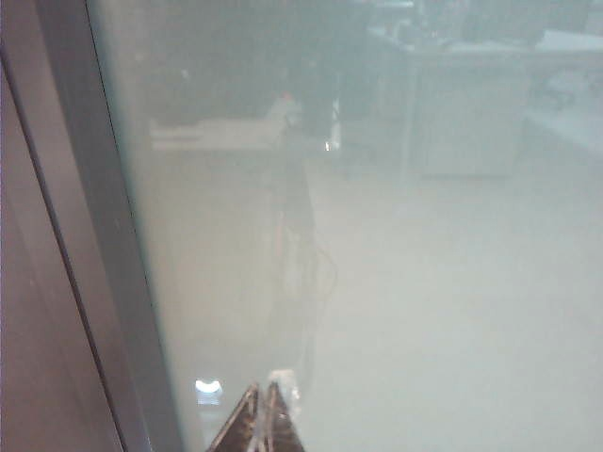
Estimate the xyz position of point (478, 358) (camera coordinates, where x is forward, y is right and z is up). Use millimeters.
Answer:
(369, 147, -115)

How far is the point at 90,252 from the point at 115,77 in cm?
12.9

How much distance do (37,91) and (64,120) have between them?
22 millimetres

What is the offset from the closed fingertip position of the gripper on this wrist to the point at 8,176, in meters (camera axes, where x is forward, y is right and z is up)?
(0.205, -0.200, 0.071)

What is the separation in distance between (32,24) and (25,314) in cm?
23.1

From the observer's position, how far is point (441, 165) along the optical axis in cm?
30.2

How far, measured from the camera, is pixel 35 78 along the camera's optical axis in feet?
0.885

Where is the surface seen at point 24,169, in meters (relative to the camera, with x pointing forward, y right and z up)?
(0.298, -0.196, 0.039)

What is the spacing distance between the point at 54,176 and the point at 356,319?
0.834 feet

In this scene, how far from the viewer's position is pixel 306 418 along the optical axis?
42.5cm

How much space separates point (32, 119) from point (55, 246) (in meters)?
0.097

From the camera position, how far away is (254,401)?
0.283 feet

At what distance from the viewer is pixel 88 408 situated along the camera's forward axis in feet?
1.319

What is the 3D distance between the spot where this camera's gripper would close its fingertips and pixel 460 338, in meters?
0.306

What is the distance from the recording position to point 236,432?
0.077m

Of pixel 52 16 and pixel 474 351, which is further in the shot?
pixel 474 351

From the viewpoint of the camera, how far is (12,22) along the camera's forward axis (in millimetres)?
254

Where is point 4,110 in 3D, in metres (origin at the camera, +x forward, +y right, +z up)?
(0.276, -0.195, 0.073)

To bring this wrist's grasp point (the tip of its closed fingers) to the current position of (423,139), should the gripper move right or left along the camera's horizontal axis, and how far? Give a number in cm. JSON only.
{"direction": "right", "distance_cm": 8.9}

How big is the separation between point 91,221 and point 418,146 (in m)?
0.240

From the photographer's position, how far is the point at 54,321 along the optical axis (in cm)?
36.0

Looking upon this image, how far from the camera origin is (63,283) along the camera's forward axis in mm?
341

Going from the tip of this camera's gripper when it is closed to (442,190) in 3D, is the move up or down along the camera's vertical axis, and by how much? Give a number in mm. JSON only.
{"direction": "up", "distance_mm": 62}

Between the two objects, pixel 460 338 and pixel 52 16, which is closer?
pixel 52 16

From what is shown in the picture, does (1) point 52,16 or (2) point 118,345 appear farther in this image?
(2) point 118,345
